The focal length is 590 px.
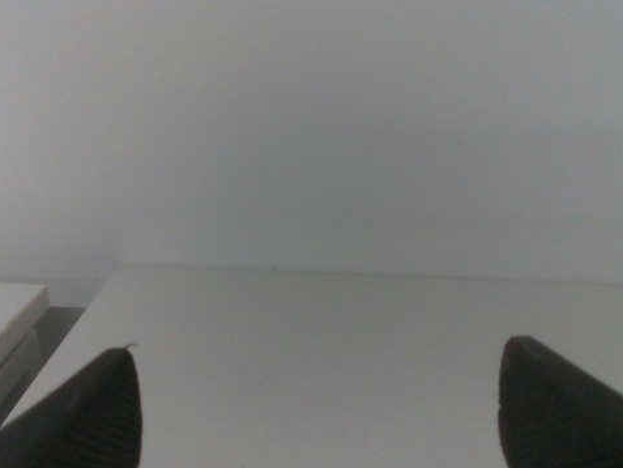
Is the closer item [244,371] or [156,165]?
[244,371]

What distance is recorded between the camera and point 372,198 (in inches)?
24.62

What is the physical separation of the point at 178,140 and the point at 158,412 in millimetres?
286

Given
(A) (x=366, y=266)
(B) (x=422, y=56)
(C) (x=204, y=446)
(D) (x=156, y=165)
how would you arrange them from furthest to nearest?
(A) (x=366, y=266), (D) (x=156, y=165), (B) (x=422, y=56), (C) (x=204, y=446)

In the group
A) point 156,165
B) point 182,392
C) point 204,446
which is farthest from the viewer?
point 156,165

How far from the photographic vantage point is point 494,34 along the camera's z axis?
561 millimetres

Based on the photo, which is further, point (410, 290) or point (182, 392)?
point (410, 290)

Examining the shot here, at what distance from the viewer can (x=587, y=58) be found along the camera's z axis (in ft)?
1.864

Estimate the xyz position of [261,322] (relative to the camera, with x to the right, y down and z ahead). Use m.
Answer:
(-0.047, 0.083, 0.557)

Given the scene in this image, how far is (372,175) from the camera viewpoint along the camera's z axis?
616 millimetres

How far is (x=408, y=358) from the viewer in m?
0.510

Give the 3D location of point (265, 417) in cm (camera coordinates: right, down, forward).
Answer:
(-3.3, 13.4, 43.2)

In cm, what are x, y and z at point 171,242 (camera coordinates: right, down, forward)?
(-15.4, 0.9, 65.0)

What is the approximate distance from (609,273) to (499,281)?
0.119 m

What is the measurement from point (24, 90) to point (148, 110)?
0.406ft

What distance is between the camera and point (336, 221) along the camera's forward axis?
63.6cm

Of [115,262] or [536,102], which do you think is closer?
[536,102]

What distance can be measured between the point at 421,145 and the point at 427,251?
0.119m

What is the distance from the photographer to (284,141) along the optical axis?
60.3 centimetres

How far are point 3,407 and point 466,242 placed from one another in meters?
0.476

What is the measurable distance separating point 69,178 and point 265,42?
0.827ft

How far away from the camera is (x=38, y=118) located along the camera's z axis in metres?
0.598

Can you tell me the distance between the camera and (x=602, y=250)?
64.7cm
